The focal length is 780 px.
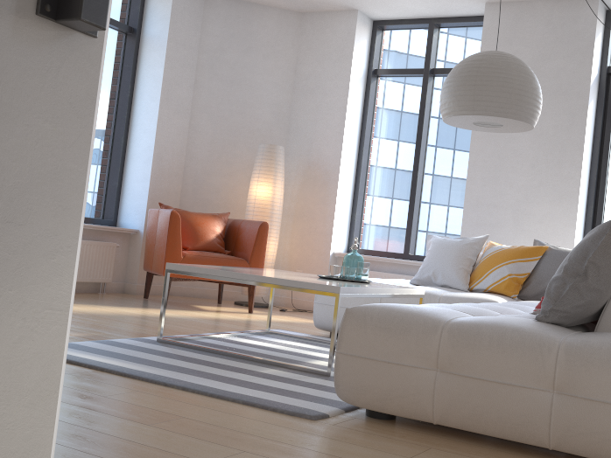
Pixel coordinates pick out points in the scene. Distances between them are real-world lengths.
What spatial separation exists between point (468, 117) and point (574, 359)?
219 cm

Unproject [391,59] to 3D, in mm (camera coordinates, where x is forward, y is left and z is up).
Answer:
(7889, -883, 1734)

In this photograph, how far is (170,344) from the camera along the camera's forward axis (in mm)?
4213

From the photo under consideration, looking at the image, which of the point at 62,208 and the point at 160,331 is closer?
the point at 62,208

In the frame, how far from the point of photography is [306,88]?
784cm

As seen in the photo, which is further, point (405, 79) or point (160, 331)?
point (405, 79)

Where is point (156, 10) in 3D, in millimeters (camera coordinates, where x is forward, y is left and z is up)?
(7400, 1410, 2068)

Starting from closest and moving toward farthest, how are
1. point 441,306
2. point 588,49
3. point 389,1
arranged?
point 441,306 < point 588,49 < point 389,1

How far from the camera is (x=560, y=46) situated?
21.5ft

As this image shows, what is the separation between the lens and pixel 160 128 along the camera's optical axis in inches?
289

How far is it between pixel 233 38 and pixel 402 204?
2372 mm

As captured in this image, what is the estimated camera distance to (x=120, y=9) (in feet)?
24.3

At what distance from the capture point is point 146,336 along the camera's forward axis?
4.56m

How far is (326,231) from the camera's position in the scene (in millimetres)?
7591

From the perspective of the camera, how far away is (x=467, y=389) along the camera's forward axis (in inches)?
105

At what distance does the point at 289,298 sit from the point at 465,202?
2024 millimetres

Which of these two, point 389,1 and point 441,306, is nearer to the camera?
point 441,306

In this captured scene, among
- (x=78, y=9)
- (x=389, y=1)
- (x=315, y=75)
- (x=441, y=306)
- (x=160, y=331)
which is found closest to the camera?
(x=78, y=9)

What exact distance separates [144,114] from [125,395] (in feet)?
15.9

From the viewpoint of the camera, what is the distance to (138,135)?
7.39 meters

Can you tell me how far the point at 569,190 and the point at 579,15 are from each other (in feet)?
4.94

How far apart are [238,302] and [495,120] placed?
3690 millimetres

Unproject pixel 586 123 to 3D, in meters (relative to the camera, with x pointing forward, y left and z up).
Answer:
(6.40, -2.35, 0.89)
